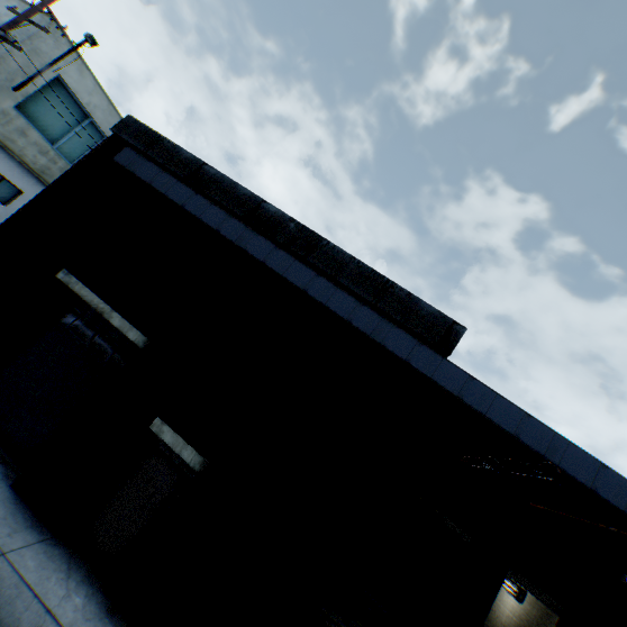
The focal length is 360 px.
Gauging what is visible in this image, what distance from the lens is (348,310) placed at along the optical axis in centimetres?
579

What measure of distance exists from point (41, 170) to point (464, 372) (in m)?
21.1

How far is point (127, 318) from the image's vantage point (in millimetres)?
7581

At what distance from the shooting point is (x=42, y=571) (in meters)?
5.61

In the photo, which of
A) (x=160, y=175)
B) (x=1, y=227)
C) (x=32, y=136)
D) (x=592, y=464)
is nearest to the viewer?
(x=592, y=464)

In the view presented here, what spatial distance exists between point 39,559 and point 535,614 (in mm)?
14488

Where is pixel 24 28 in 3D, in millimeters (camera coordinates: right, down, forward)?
(-11557, -11450, 14564)

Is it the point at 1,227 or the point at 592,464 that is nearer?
the point at 592,464

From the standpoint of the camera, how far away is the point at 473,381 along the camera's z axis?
5.27m

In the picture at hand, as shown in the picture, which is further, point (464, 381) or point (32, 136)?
point (32, 136)

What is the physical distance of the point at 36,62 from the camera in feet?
49.2

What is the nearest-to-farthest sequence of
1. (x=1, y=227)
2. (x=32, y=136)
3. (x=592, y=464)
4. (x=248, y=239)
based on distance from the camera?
1. (x=592, y=464)
2. (x=248, y=239)
3. (x=1, y=227)
4. (x=32, y=136)

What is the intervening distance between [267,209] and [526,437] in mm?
6566

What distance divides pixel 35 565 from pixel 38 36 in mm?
18650

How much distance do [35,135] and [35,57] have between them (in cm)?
316

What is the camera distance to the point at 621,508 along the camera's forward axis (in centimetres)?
460

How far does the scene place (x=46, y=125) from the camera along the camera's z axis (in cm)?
1684

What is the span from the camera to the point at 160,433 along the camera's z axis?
6.73 metres

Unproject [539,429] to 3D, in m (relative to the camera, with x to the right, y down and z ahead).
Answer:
(3.20, 1.63, 4.99)

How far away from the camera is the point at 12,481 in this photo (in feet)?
22.4

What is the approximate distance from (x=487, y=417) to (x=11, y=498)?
7849 mm

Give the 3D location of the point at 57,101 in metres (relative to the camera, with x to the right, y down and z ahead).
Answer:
(-11.60, -9.69, 16.62)

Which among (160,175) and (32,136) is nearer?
(160,175)
